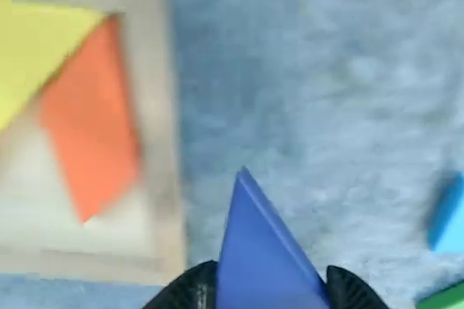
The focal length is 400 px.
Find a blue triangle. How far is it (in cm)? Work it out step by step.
Pixel: (272, 291)
Edge pixels: (218, 268), (326, 290)
Size in pixels = √((326 - 218)² + (290 - 268)²) = 110 px
Physical size ≈ 3.2 cm
Distance from the camera = focal length · physical size / size in pixels = 400 · 3.2 / 110 = 11.6 cm
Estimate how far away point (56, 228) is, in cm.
15.8
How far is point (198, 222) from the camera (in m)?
0.16
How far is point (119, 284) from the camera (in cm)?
18.4
